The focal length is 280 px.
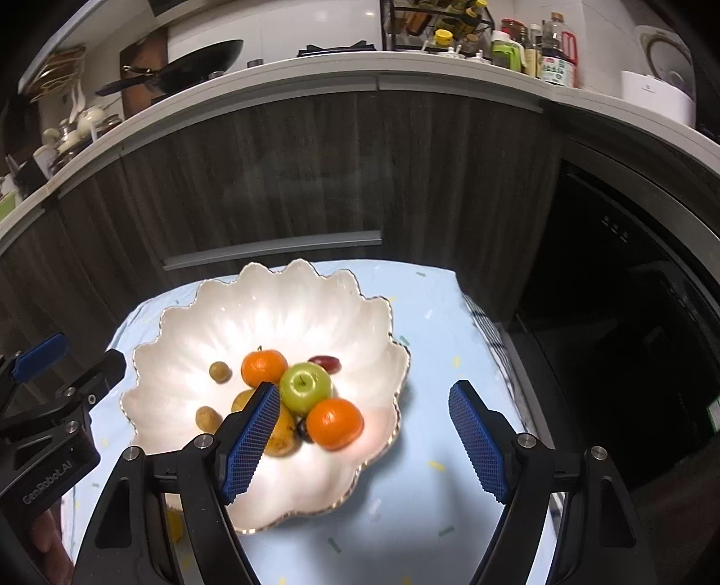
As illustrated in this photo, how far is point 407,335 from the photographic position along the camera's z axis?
0.313 m

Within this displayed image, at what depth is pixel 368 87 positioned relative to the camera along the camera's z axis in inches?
14.86

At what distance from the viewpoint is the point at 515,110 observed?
0.393 m

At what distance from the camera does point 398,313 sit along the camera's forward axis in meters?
0.338

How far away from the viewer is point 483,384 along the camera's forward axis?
25.5 cm

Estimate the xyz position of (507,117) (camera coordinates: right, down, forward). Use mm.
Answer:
(293, -395, 405)

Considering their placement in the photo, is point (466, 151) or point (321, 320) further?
point (466, 151)

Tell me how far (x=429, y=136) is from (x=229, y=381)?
20.74 inches

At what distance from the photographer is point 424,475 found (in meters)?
0.202

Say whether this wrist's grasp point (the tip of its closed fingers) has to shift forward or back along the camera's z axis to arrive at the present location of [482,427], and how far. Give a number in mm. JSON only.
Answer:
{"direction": "back", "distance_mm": 50}

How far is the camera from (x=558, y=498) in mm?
164

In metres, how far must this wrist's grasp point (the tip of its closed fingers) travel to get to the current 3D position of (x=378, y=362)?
0.119

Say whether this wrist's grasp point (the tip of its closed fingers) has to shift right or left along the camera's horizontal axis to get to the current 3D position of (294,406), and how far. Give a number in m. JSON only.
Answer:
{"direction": "left", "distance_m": 0.060}

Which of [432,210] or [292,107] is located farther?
[432,210]

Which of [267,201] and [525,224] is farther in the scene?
[525,224]

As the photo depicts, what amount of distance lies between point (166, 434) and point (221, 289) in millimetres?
183

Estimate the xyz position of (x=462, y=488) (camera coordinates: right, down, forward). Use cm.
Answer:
(8.3, 15.0, 18.8)

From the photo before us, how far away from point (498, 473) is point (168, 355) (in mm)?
327

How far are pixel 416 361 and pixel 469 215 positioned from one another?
1.427 ft

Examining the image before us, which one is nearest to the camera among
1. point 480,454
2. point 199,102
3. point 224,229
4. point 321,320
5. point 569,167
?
point 480,454

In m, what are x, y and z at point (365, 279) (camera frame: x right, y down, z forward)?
(0.002, -0.044, 0.387)

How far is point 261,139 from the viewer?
16.95 inches

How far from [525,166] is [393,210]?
32.5cm

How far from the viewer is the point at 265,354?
0.810 feet

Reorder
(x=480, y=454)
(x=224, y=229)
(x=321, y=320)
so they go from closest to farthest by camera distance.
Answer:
(x=480, y=454)
(x=321, y=320)
(x=224, y=229)

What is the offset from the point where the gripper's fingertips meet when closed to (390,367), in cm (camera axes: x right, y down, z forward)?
(2.1, 1.0, 9.7)

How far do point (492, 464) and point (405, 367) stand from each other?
0.459ft
